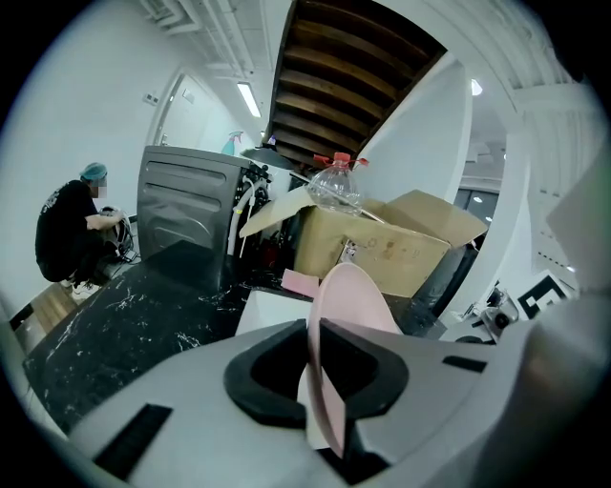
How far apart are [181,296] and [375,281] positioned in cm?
56.3

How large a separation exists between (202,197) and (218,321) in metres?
0.46

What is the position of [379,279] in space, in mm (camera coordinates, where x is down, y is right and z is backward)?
(123, 263, -489)

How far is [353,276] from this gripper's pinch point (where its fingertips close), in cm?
8.0

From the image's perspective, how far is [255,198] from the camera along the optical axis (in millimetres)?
549

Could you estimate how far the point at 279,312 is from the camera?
29.9 cm

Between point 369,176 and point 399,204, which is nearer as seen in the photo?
point 399,204

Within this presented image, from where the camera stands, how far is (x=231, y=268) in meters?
0.36

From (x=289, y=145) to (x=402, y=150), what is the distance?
4.997ft

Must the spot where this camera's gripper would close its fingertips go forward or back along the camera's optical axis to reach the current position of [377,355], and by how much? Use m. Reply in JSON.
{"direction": "back", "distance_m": 0.058}

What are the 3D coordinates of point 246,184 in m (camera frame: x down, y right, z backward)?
(-0.238, -0.233, -0.505)

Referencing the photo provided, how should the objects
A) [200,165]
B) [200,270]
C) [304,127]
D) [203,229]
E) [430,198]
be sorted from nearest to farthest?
[200,270] → [200,165] → [203,229] → [430,198] → [304,127]

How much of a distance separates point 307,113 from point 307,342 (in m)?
2.07

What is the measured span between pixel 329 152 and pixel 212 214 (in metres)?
1.98

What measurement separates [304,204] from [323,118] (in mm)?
1710

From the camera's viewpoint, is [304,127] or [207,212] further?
[304,127]

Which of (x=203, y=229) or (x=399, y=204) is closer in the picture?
(x=203, y=229)

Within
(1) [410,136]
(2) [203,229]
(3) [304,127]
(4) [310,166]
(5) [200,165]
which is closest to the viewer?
(5) [200,165]

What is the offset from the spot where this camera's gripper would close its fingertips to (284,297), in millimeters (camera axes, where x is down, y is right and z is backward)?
(79, -68, -244)

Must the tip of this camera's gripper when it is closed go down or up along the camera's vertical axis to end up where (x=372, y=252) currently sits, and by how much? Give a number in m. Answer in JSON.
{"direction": "up", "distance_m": 0.035}

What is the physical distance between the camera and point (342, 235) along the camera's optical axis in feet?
1.35

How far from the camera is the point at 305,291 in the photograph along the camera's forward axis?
0.38 meters

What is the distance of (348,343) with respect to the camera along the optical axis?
0.07 m

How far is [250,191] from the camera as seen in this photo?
510mm

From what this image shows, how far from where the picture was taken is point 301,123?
149.5cm

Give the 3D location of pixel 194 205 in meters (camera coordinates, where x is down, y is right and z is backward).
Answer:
(-0.156, -0.430, -0.455)

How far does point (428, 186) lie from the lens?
2.492 feet
